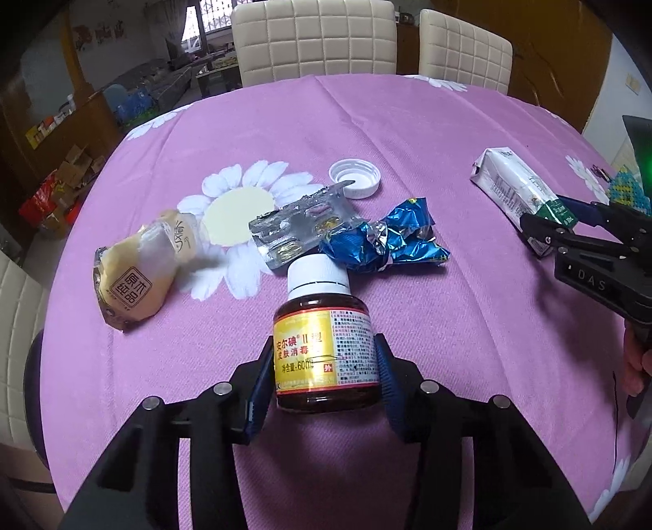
Measured from the camera, the blue foil wrapper near (x=404, y=236) is 13.3 cm away.
Measured across, the brown bottle near (x=324, y=354) comes to 4.1 cm.
In this photo, of the white lid near (x=363, y=172) and the brown bottle near (x=324, y=354), the more distant one is the white lid.
